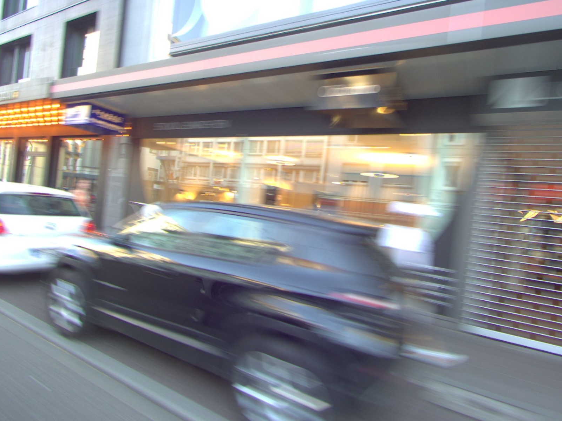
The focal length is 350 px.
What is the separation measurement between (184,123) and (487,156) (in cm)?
646

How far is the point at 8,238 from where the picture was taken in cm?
470

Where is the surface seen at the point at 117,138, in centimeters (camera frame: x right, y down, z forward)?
(-463, -196, 975)

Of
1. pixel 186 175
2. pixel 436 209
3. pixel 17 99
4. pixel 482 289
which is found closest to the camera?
pixel 482 289

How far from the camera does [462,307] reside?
5227mm

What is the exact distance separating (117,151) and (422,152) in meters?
7.92

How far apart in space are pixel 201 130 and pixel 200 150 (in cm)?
253

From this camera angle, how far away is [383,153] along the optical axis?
806cm

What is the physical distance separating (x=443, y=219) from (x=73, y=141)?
11.2 m

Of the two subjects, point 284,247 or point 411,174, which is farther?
point 411,174

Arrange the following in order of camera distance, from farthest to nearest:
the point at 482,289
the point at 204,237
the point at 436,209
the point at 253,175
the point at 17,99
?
the point at 17,99 > the point at 253,175 > the point at 436,209 > the point at 482,289 > the point at 204,237

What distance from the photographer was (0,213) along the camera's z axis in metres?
4.65

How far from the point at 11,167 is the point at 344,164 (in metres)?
13.1

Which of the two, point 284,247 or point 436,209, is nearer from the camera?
point 284,247

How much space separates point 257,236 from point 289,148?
250 inches

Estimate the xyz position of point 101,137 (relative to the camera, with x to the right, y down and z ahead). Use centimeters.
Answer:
(-534, -210, 1025)

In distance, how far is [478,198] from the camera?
5237 millimetres

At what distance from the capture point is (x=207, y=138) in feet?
26.6

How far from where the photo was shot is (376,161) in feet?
29.6

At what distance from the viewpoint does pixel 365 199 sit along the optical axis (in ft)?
37.5

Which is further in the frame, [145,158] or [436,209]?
[145,158]

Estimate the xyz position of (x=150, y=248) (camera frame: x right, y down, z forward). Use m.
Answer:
(-1.15, 0.32, 3.01)

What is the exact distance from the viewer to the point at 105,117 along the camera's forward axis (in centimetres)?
853
